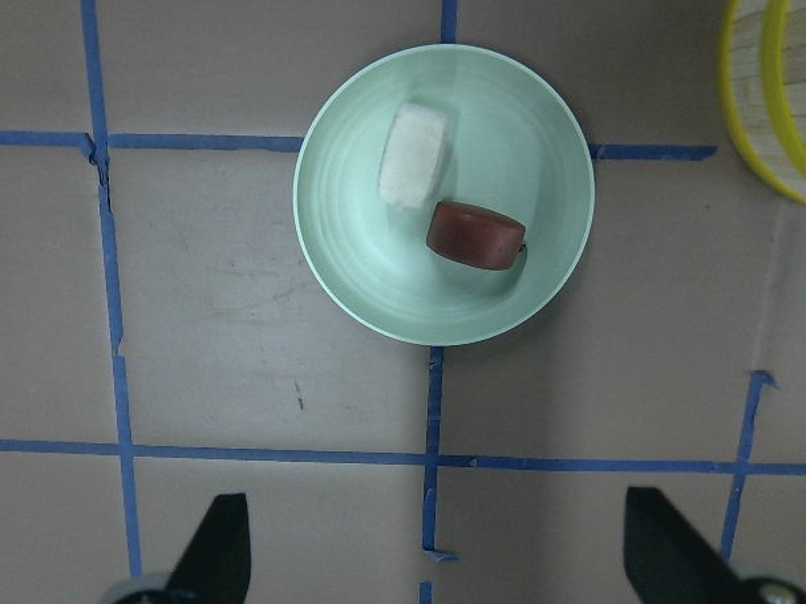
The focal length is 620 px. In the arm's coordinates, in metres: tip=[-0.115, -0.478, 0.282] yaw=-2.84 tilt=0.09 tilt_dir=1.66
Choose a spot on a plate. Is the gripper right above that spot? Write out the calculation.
Plate: at (518, 158)
Going straight down, the gripper lands at: (411, 286)
Gap right in the picture ≈ 0.074 m
Gap up in the picture ≈ 0.088 m
Picture right, in the arm's axes = (cos(yaw), sin(yaw)) = (cos(-2.84), sin(-2.84)) = (-0.955, -0.297)
Picture up, in the arm's axes = (-sin(yaw), cos(yaw)) = (0.297, -0.955)
Move = gap right · picture right + gap up · picture up = 0.074 · (-0.955, -0.297) + 0.088 · (0.297, -0.955) = (-0.045, -0.106) m
Target = tip + move = (-0.115, -0.478) + (-0.045, -0.106) = (-0.160, -0.584) m
Distance to move = √((-0.045)² + (-0.106)²) = 0.115 m
Lined up (within 0.02 m)? 0.115 ≥ 0.02, so no
